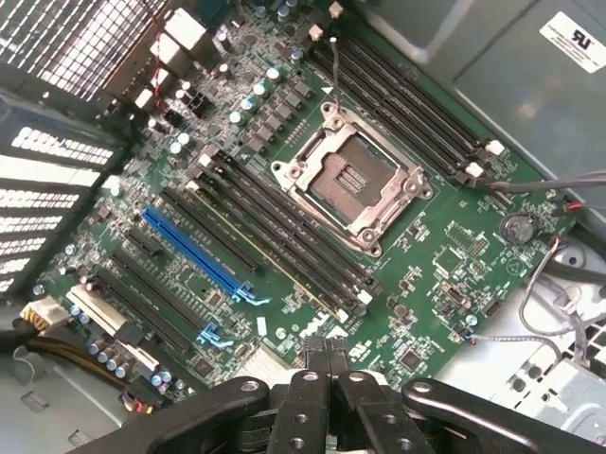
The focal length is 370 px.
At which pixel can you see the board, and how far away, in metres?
(445, 245), 0.274 metres

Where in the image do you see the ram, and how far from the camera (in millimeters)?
(269, 251), 278 millimeters

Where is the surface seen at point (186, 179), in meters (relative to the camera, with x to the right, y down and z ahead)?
(-0.088, -0.040, 0.282)

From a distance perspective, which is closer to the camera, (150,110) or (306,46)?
(306,46)

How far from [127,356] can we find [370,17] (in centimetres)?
31.5

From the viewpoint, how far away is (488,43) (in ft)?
0.656

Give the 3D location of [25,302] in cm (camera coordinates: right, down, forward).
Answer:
(-22.0, 5.6, 29.2)

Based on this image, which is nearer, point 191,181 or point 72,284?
point 191,181

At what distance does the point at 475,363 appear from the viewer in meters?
0.295

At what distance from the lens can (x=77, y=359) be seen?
0.278 m

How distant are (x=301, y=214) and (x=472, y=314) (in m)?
0.148

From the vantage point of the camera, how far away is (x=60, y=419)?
0.237 metres

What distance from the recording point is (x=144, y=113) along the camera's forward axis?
0.277m

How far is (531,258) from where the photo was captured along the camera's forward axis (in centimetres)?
27.2

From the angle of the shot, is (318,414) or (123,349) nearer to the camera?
(318,414)

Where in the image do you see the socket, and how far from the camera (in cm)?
(356, 179), 27.3 cm

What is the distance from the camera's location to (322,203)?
0.906 ft

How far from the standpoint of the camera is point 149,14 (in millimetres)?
234

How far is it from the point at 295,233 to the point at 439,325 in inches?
5.04

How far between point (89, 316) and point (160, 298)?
0.194ft
